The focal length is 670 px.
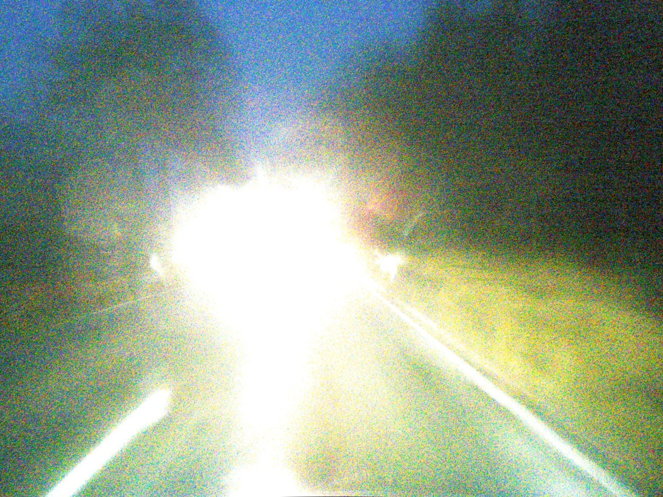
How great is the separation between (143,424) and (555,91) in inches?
847

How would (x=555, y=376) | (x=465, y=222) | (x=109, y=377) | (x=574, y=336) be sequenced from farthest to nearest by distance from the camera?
1. (x=465, y=222)
2. (x=574, y=336)
3. (x=109, y=377)
4. (x=555, y=376)

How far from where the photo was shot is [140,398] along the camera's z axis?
6.71 m

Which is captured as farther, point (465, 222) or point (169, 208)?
point (169, 208)

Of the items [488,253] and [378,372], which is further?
[488,253]

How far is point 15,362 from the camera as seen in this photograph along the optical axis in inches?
355

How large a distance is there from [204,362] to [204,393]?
5.70 feet

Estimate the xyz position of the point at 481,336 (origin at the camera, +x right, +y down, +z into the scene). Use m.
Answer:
(2.21, 1.23, 9.85)

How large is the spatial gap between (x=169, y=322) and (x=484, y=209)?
19.0 m

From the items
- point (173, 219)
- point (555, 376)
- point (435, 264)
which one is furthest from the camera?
point (173, 219)

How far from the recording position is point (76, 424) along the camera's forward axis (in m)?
5.77

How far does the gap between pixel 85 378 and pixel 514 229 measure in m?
18.5

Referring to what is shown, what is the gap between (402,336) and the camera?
11436 mm

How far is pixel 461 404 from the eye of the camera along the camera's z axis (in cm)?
663

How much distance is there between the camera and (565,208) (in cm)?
2077

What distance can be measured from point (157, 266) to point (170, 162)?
2355 centimetres

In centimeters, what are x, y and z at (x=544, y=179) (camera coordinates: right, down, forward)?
(666, -206, 2090)

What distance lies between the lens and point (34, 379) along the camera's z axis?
7.85m

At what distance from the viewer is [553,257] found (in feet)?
69.0

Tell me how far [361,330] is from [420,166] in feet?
98.8

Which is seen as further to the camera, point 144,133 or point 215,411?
point 144,133

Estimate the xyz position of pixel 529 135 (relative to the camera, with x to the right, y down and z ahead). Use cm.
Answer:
(682, -372, 2299)

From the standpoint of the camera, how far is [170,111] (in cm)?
3259
